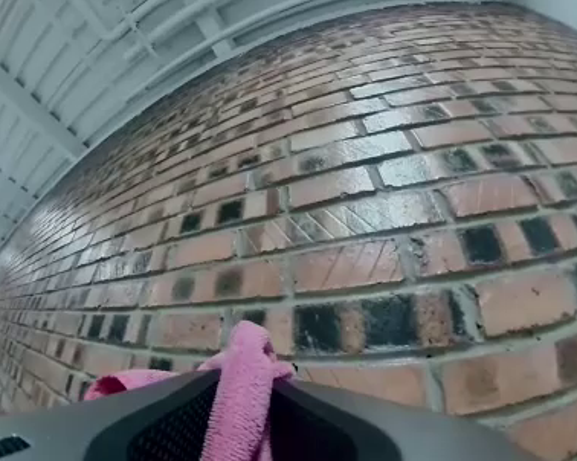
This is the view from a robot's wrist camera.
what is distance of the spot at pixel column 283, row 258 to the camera 26.8 cm
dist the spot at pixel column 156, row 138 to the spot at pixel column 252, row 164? 55.4 cm
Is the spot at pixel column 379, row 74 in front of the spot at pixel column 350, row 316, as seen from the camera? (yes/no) no
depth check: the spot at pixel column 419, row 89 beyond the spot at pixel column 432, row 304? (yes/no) yes
